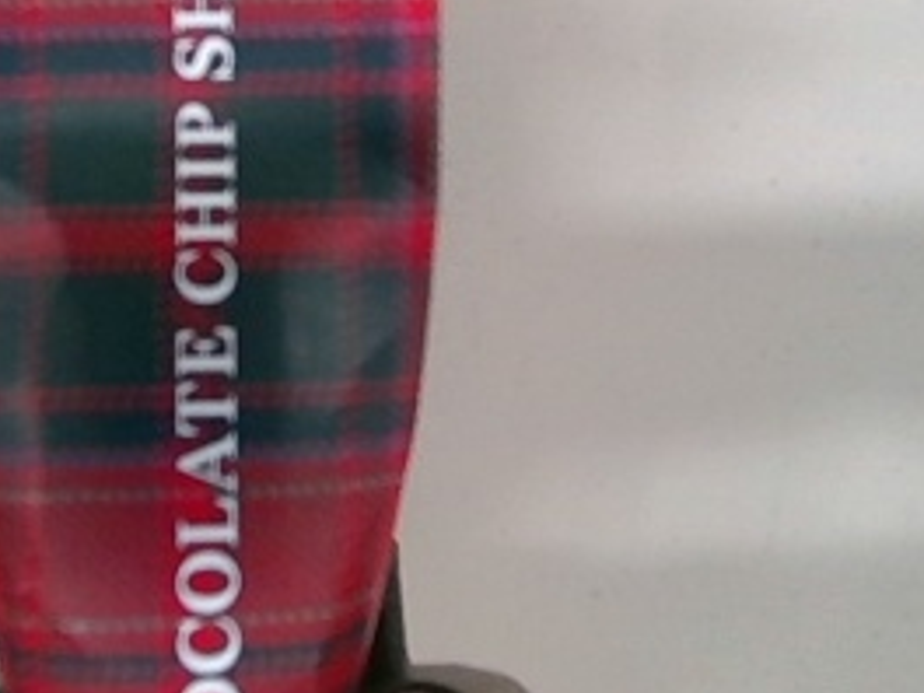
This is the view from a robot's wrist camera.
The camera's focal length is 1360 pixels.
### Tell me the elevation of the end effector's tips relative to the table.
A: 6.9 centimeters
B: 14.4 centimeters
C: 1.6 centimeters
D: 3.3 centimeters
D

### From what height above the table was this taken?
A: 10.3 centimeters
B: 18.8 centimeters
B

